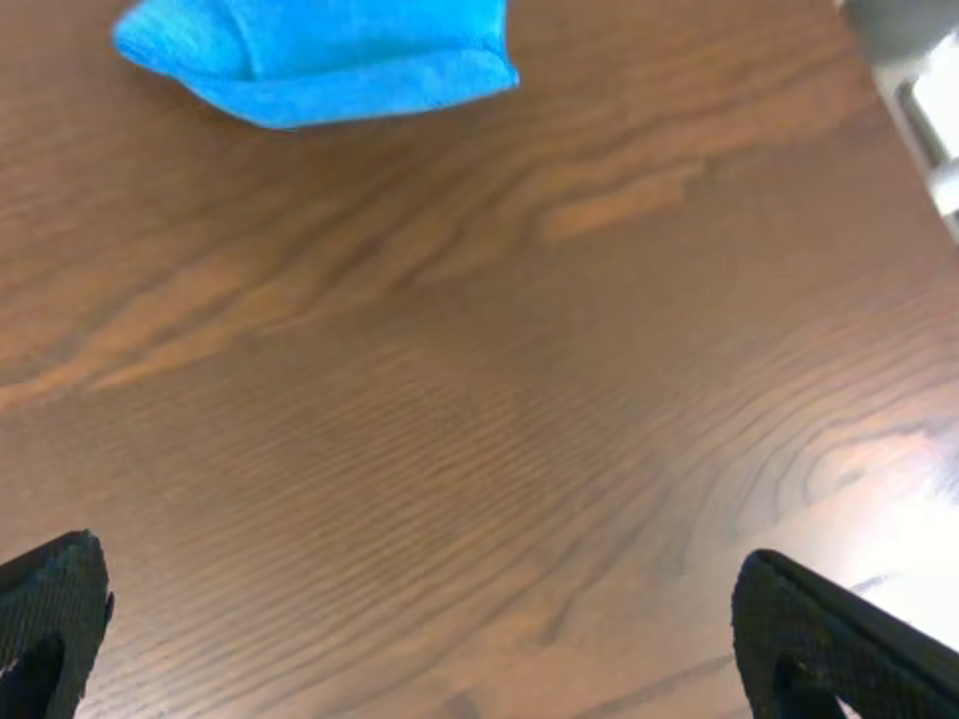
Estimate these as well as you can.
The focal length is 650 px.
[request] How far must you still advance to be level with the cloth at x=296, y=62? Give it in millimetres.
[reply] Approximately 268 millimetres.
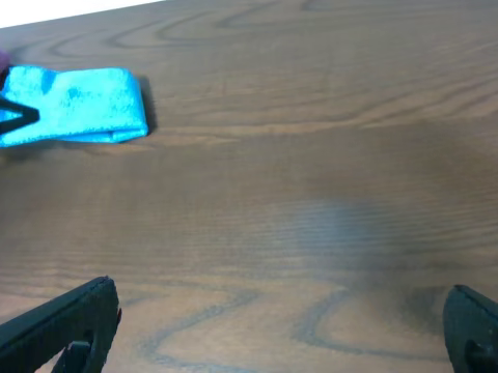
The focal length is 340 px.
[request] How far must you still advance to be level with the cloth at x=87, y=103? Give it in millimetres.
[reply] Approximately 335 millimetres.
